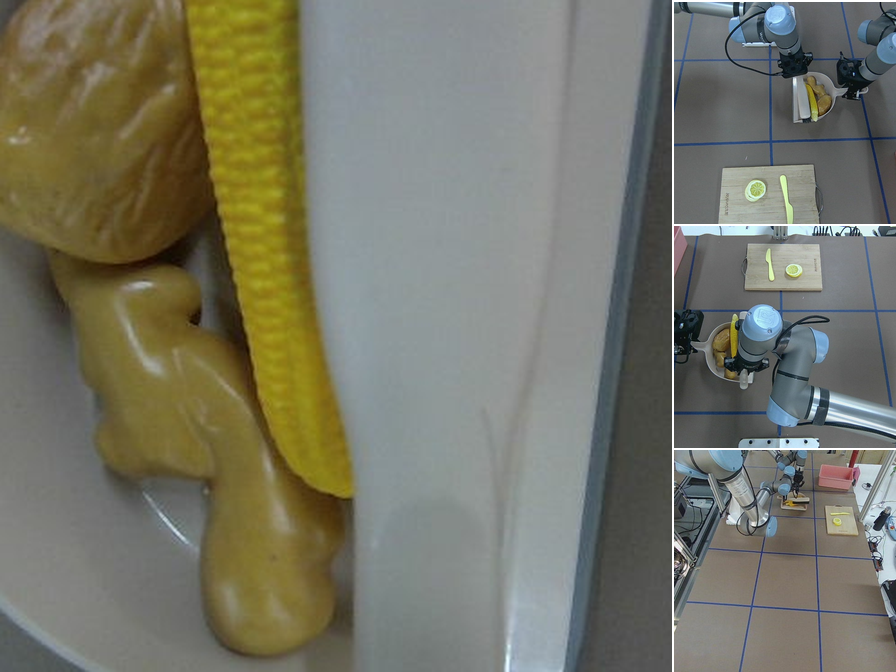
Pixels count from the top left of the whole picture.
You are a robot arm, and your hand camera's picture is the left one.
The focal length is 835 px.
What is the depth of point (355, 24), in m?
0.123
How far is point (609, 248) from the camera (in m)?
0.204
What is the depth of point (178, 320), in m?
0.207
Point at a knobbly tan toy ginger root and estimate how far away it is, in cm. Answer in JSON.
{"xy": [210, 446], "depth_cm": 20.2}
